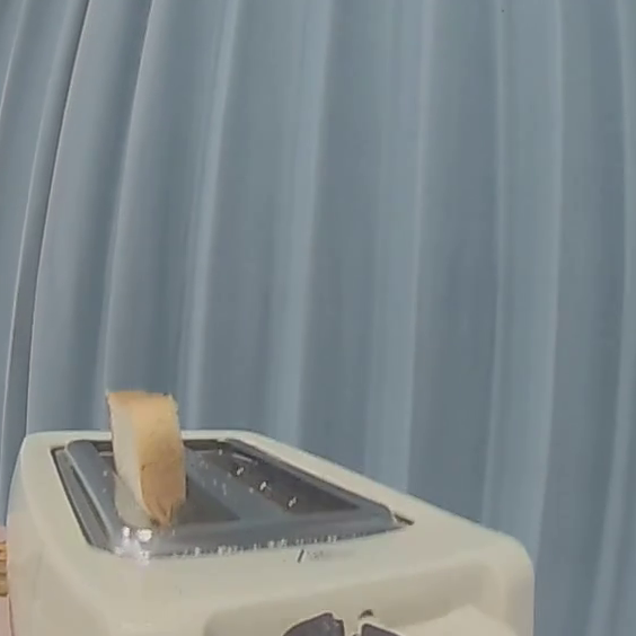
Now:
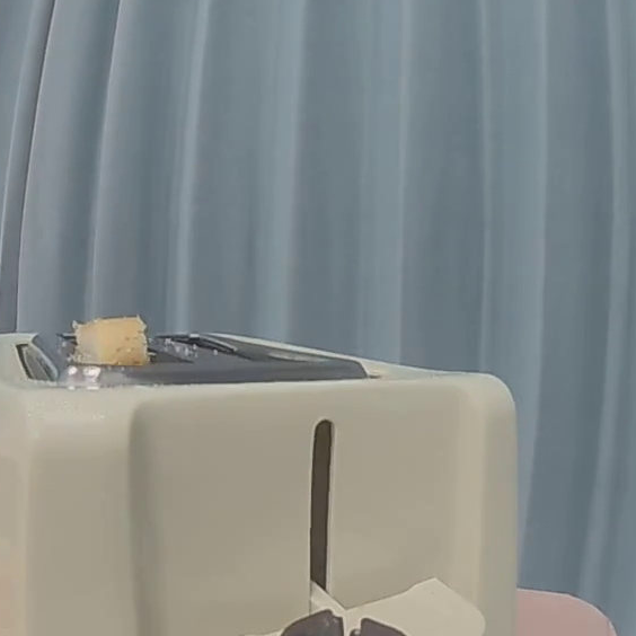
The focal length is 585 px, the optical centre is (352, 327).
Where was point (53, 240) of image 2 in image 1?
[69, 285]
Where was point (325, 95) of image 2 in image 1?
[344, 156]
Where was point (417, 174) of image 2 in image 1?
[433, 239]
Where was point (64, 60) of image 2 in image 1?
[86, 106]
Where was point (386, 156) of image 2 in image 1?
[402, 219]
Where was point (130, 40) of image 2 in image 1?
[152, 90]
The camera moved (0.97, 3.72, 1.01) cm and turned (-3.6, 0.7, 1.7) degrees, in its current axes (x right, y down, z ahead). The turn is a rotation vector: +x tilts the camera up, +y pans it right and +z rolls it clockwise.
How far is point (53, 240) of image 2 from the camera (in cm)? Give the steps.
In image 1: (69, 285)
Lens distortion: too large to triangulate
Depth by eye ~ 113.1 cm
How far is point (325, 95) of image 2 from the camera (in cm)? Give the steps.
In image 1: (344, 156)
Lens distortion: too large to triangulate
Depth by eye ~ 92.9 cm
